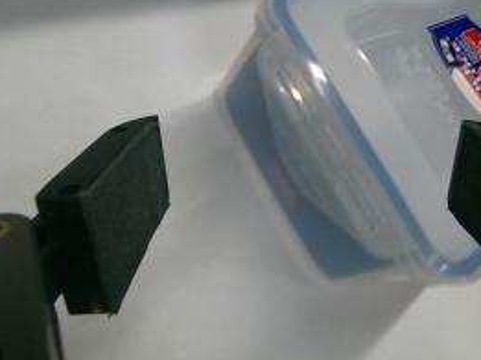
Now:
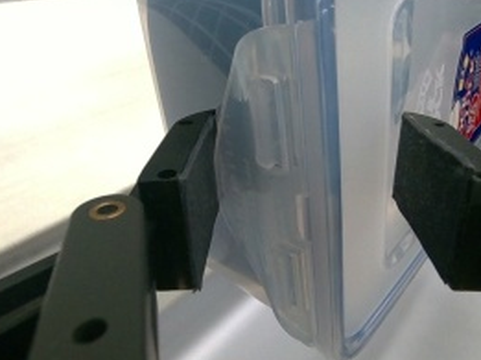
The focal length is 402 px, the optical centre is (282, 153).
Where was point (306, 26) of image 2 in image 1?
moved
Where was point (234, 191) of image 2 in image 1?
moved
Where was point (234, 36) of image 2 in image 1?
moved
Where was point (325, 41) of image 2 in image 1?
moved
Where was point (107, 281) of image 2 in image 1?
on the gripper
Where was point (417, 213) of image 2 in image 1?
on the gripper
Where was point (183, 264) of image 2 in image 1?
on the gripper
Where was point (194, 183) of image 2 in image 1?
on the gripper
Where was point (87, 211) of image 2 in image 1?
on the gripper
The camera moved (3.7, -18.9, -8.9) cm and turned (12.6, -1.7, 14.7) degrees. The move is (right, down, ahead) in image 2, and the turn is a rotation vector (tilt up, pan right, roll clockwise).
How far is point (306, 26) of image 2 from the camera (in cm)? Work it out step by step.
In image 1: it moved, so can't triangulate
Estimated depth ~ 9.1 cm
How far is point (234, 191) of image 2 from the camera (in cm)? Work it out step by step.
In image 1: it moved, so can't triangulate
Estimated depth ~ 12.4 cm
